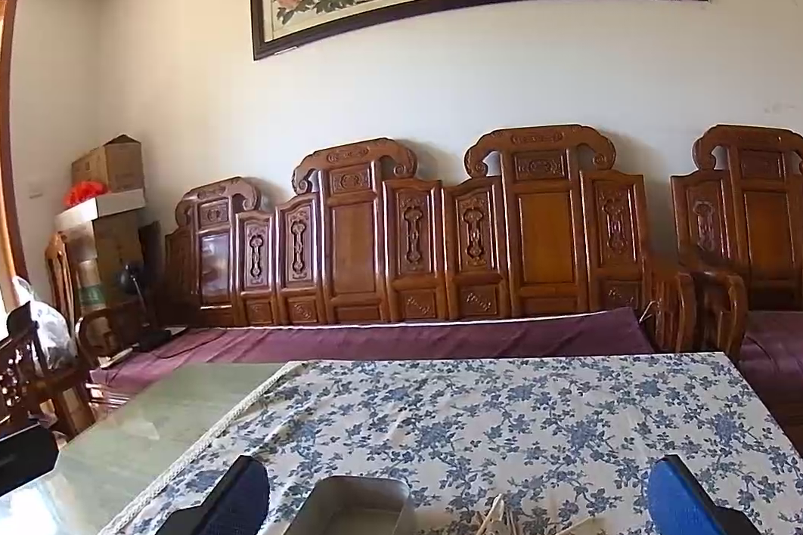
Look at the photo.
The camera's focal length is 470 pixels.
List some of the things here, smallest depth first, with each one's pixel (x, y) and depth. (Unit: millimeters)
1. purple seat cushion: [618, 331], 1334 mm
2. carved wooden sofa: [543, 221], 1547 mm
3. cardboard box: [99, 248], 1639 mm
4. cardboard box: [110, 204], 1654 mm
5. cardboard box: [117, 163], 1751 mm

